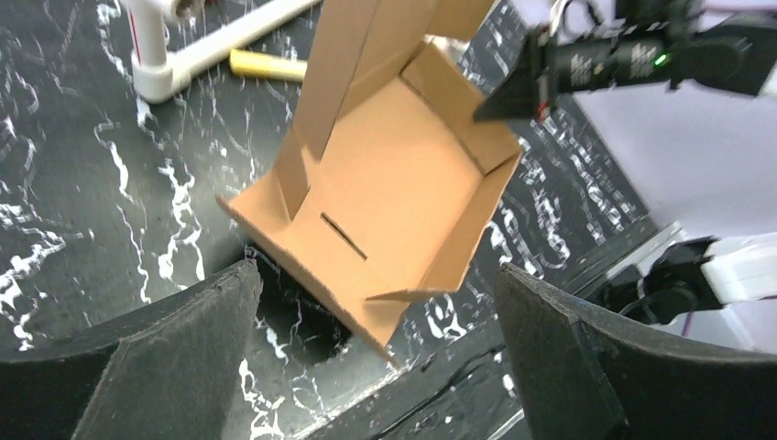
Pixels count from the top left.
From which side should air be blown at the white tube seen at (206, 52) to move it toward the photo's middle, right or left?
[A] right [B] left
[B]
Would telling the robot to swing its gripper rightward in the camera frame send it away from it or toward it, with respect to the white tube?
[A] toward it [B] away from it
[B]
